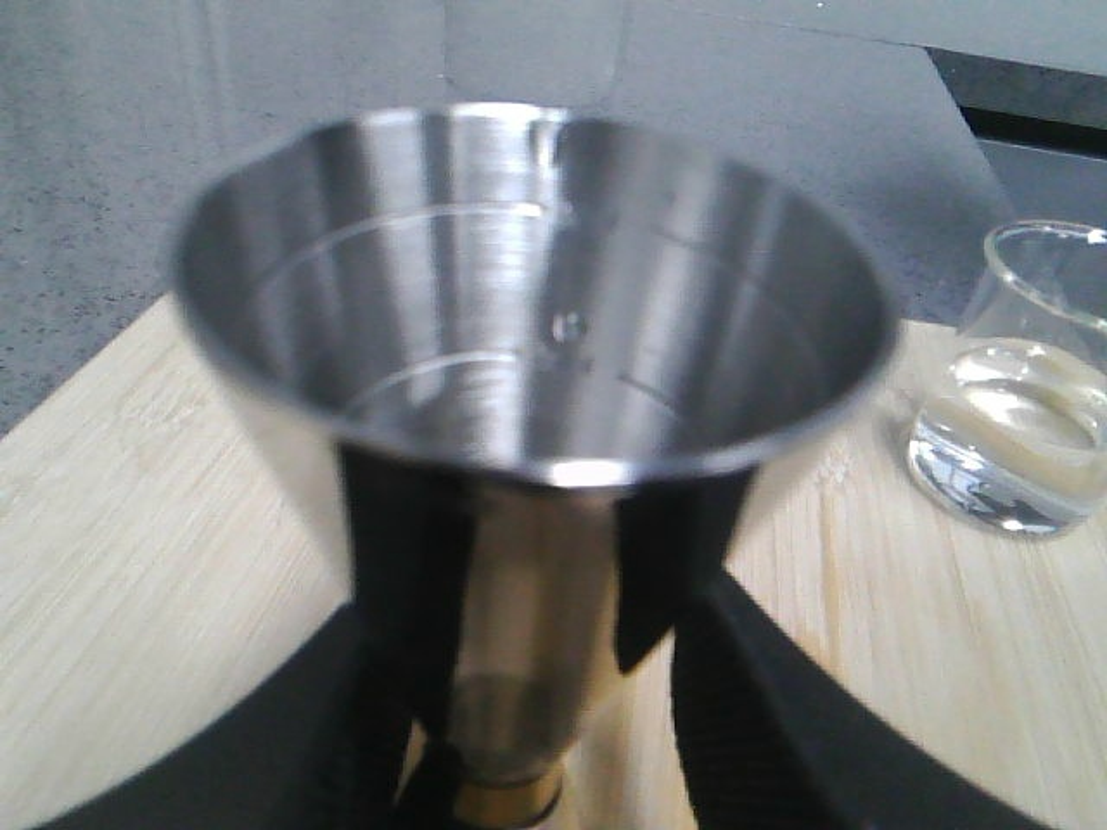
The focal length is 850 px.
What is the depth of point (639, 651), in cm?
7.0
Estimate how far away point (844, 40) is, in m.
0.660
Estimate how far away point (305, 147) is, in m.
0.072
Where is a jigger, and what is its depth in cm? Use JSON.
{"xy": [521, 344], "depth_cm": 9.3}
